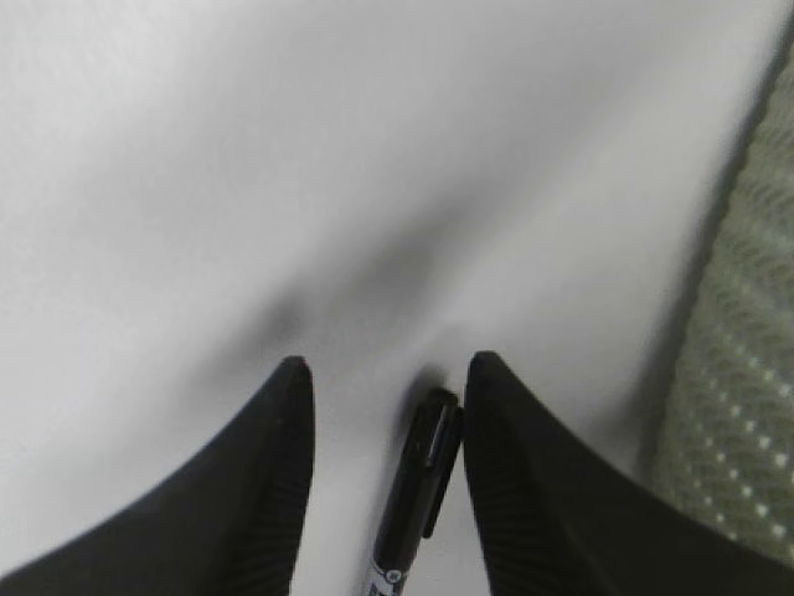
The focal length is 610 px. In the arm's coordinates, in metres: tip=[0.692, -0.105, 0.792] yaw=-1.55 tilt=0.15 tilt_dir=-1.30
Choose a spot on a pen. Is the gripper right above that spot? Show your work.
Pen: pixel (428, 456)
Going straight down, the gripper lands at: (379, 355)
Error right in the picture ≈ 0.010 m
Error up in the picture ≈ -0.024 m
Picture right, in the arm's axes = (cos(yaw), sin(yaw)) = (cos(-1.55), sin(-1.55)) = (0.021, -1.000)
Picture up, in the arm's axes = (-sin(yaw), cos(yaw)) = (1.000, 0.021)
Move = error right × picture right + error up × picture up = 0.010 × (0.021, -1.000) + (-0.024) × (1.000, 0.021) = (-0.024, -0.011) m
Target = tip + move = (0.692, -0.105) + (-0.024, -0.011) = (0.668, -0.116) m
Distance to move = √((-0.024)² + (-0.011)²) = 0.026 m
Lined up (within 0.02 m)? 0.026 ≥ 0.02, so no
